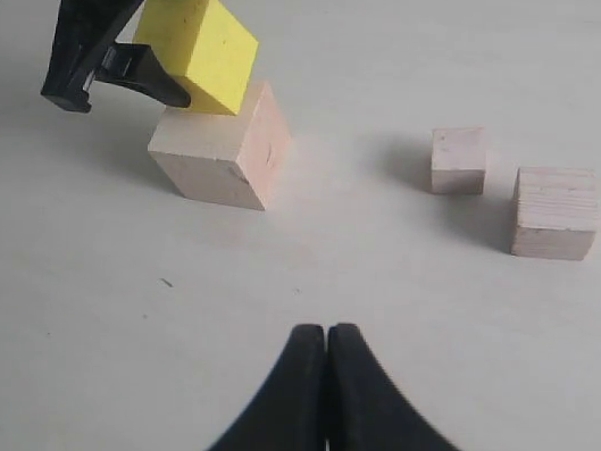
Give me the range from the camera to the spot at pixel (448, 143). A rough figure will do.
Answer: about 43 cm
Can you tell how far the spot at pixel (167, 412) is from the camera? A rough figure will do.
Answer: about 43 cm
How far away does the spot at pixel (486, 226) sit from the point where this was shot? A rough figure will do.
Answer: about 44 cm
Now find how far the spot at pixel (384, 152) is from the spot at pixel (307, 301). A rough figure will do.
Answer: about 15 cm
